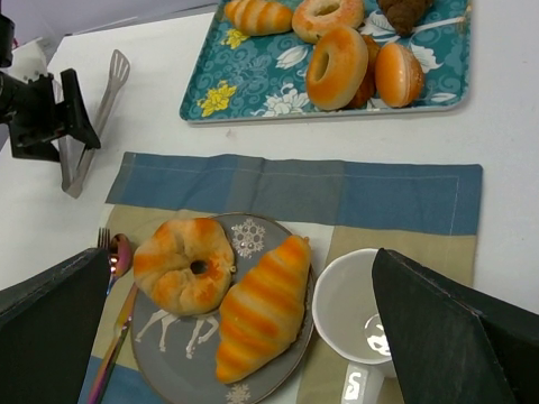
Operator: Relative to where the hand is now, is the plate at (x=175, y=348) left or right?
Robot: Easy: left.
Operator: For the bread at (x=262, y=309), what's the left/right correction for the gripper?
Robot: Something like 2.1 centimetres to the right.
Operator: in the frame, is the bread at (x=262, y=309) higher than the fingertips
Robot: No.
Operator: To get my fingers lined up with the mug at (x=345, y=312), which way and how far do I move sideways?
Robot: Best guess: 8.4 centimetres to the right.
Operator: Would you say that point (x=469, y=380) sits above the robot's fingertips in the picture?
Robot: No.
